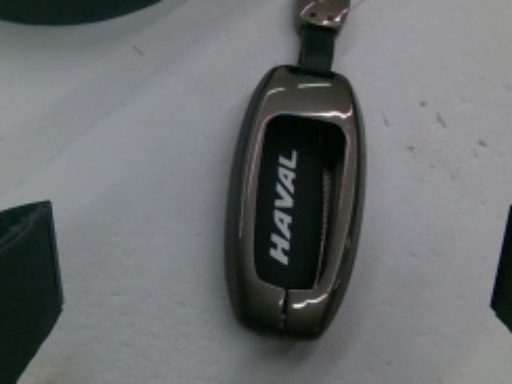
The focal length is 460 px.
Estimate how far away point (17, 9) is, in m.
0.170
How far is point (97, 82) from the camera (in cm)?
17.0
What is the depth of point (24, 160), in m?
0.158
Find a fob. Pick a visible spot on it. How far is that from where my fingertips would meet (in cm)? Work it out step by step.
Where the fingertips would meet: at (269, 225), depth ≈ 11.4 cm
Fob: at (296, 173), depth ≈ 14.6 cm
Ahead = object depth - fingertip depth = 14.6 - 11.4 = 3.2 cm
Right of the fingertips ≈ 1.1 cm
Down from the fingertips ≈ -1.5 cm
Distance = sqrt(ahead^2 + right^2 + down^2) = sqrt(3.2^2 + 1.1^2 + (-1.5)^2) = 3.7 cm
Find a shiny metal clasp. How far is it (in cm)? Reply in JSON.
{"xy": [324, 1], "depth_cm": 17.6}
